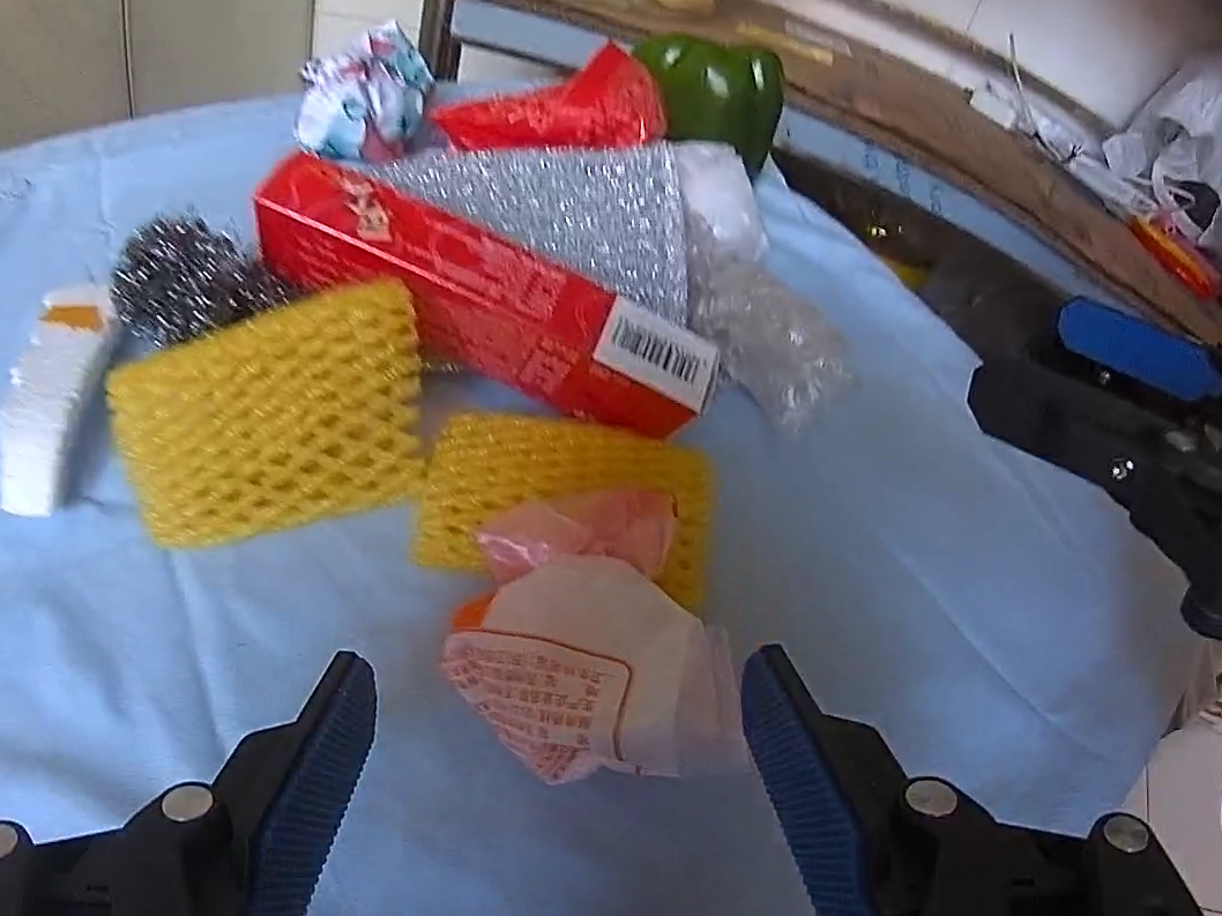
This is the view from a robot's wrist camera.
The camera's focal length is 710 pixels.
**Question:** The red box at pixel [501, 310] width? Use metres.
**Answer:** Roughly 0.035 metres

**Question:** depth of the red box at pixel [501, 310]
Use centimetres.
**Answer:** Roughly 17.6 centimetres

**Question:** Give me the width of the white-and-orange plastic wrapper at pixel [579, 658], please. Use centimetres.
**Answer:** Roughly 5.3 centimetres

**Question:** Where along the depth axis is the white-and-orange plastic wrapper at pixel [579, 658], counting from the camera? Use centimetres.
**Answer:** Roughly 13.0 centimetres

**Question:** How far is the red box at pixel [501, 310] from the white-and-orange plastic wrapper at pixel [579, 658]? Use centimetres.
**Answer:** Roughly 9.1 centimetres

